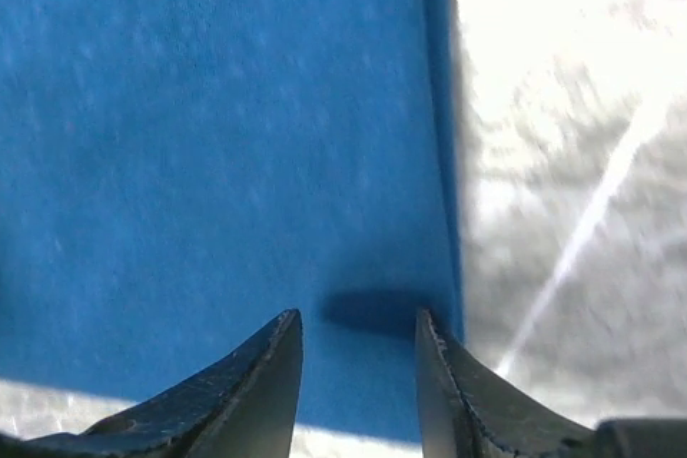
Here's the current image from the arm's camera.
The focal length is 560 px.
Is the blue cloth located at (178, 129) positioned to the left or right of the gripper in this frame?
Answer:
Looks like left.
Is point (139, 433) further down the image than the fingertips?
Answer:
Yes.
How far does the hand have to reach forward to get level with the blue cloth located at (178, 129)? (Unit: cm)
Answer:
Estimated 4.6 cm.
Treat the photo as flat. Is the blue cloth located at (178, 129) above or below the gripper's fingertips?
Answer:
The blue cloth located at (178, 129) appears above the gripper's fingertips in the photo.
